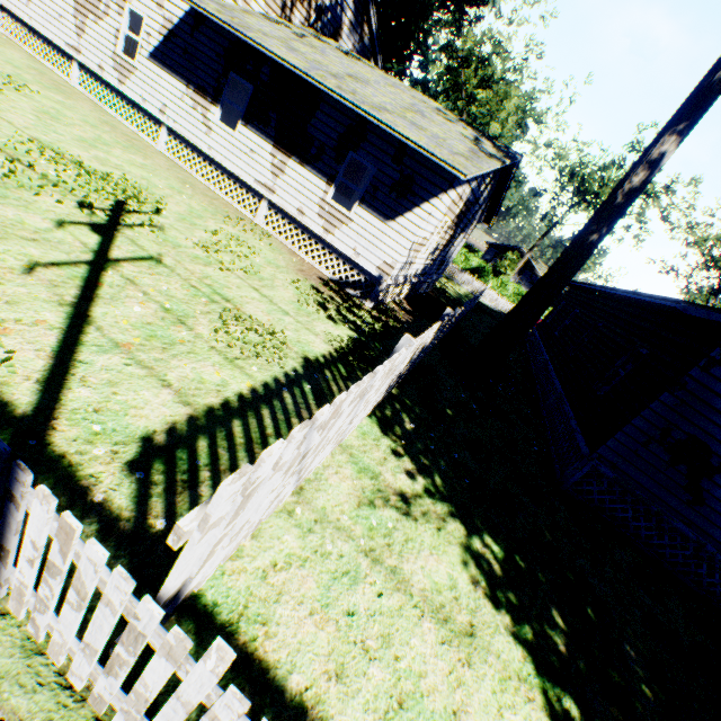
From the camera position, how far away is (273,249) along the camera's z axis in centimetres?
1141

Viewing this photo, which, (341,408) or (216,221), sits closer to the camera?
(341,408)

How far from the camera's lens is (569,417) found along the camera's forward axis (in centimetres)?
1026

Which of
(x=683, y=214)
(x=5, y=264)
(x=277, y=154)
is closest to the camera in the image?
(x=5, y=264)

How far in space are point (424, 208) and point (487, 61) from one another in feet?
119

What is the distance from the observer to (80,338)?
14.5 feet

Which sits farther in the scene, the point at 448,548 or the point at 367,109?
the point at 367,109

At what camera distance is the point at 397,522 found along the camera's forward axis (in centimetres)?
482

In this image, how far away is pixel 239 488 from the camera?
1774 millimetres

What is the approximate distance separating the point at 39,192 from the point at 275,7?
12.5 meters

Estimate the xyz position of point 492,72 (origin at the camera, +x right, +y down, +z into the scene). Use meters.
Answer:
(12.62, -27.45, 34.38)

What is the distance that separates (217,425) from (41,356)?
1992 millimetres

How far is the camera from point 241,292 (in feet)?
25.6

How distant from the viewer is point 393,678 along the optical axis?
3246 millimetres

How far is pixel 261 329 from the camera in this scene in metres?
6.99

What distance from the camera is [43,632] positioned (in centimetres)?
220

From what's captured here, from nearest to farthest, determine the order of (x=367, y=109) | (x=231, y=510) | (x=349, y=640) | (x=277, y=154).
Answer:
(x=231, y=510), (x=349, y=640), (x=367, y=109), (x=277, y=154)

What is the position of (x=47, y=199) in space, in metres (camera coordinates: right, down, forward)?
(-5.71, -2.93, 6.58)

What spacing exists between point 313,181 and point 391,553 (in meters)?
10.9

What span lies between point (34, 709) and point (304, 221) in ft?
38.5

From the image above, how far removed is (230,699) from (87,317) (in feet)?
16.0

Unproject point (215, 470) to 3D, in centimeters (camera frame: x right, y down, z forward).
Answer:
(-160, 121, 397)

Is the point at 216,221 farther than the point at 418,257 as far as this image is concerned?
No
